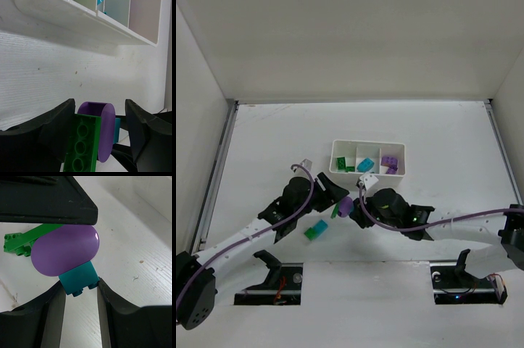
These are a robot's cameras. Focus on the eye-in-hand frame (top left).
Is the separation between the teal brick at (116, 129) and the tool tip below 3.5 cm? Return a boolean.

False

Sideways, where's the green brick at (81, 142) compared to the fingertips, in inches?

About 0.8 in left, I think.

